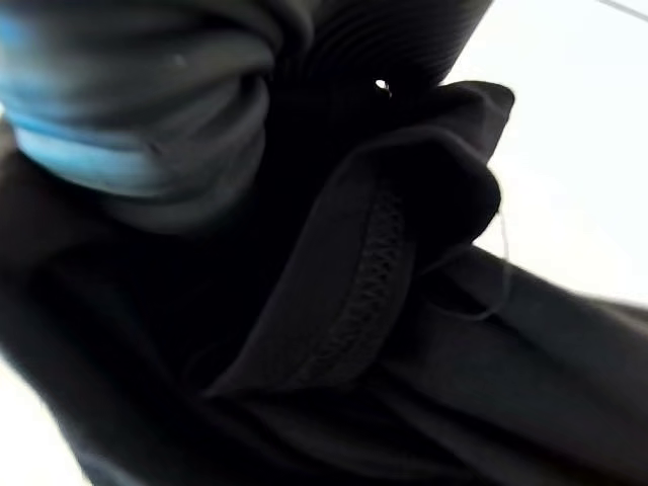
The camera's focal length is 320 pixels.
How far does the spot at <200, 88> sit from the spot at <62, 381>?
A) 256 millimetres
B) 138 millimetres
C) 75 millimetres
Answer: C
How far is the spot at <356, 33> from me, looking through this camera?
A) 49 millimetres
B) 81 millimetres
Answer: B
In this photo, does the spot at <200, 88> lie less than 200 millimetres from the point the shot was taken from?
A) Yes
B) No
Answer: A
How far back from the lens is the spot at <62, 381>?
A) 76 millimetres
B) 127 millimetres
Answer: A
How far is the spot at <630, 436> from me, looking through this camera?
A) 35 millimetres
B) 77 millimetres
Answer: B
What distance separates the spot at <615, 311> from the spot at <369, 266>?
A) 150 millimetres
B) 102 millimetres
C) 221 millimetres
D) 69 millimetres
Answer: D
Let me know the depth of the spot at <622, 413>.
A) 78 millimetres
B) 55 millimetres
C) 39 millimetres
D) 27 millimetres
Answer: A
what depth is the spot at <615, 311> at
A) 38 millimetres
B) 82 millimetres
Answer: B
